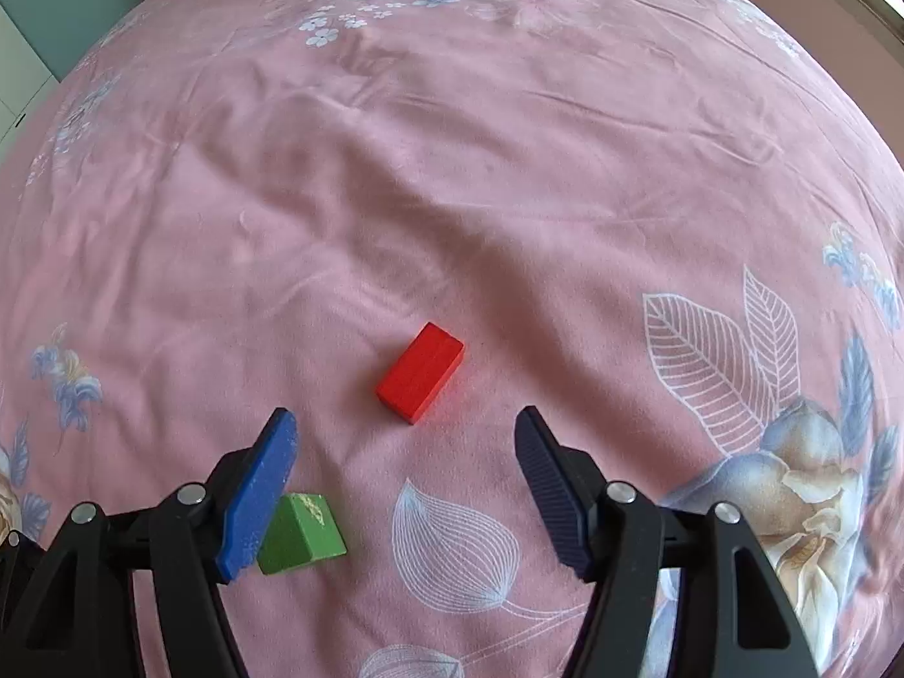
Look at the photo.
Prompt: Would the right arm have the shorter reach to the green cube at x=302, y=534, if arms stood at the photo's left and right edges?
Response: no

Prompt: Would the green cube at x=302, y=534 be cut away before the middle if you cropped the photo bit by bit from its right side?
Response: no

